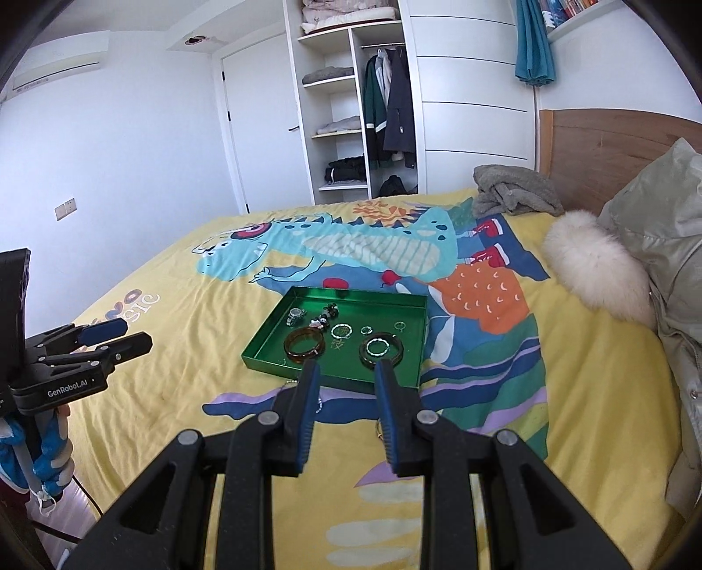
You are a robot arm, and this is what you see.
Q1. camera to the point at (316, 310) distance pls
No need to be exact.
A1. 57 centimeters.

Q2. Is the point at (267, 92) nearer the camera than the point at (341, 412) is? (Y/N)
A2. N.

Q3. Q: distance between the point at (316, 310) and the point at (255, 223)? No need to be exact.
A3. 83 centimeters.

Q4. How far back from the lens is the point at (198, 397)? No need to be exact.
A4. 40 centimeters.

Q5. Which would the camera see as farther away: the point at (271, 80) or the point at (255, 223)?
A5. The point at (271, 80).

